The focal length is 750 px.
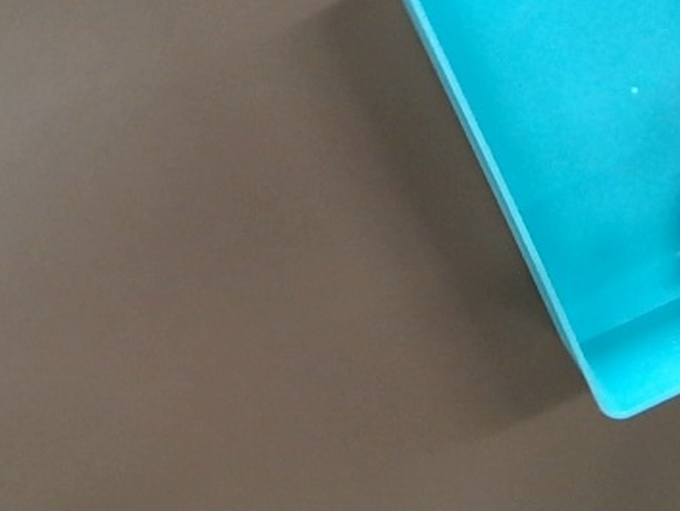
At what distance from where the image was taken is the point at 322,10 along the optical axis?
504 mm

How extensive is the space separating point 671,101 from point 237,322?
34.1 centimetres

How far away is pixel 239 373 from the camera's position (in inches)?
22.02

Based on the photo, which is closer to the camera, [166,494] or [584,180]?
[584,180]

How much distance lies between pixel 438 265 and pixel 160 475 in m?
0.272

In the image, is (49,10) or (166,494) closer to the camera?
(49,10)

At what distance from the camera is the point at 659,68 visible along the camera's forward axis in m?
0.518

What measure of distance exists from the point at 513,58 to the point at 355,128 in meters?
0.115

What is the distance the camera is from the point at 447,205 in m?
0.535

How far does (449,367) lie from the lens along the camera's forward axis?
0.562 m

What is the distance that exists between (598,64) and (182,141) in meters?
0.289

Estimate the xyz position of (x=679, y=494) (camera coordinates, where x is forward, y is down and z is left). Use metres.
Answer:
(0.588, 0.188, -0.266)

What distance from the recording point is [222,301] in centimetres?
54.7

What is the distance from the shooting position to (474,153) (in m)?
0.527

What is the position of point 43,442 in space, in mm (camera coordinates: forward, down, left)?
(569, 147, 234)

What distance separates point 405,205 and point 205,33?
181 mm

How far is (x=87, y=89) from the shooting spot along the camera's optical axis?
51.2 centimetres

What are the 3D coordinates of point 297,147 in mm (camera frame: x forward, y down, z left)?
(524, -75, 30)

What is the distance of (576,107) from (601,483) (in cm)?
29.0

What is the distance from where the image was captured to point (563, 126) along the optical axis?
20.65 inches
